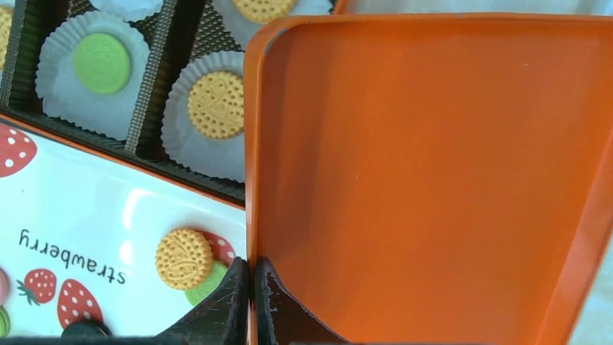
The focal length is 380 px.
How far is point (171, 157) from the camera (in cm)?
28.0
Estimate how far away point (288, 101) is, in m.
0.126
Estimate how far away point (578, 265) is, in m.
0.191
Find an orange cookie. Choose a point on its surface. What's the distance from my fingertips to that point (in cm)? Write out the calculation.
Where the fingertips would meet: pixel (253, 264), depth ≈ 14.9 cm
Orange cookie: pixel (185, 260), depth ≈ 29.5 cm
Forward = object depth - fingertip depth = 29.5 - 14.9 = 14.6 cm
Right of the fingertips ≈ -5.7 cm
Down from the fingertips ≈ 1.7 cm
Straight-line distance = √(forward² + right² + down²) = √(14.6² + (-5.7)² + 1.7²) = 15.8 cm
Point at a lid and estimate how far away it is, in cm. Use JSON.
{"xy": [441, 125], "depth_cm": 14.8}
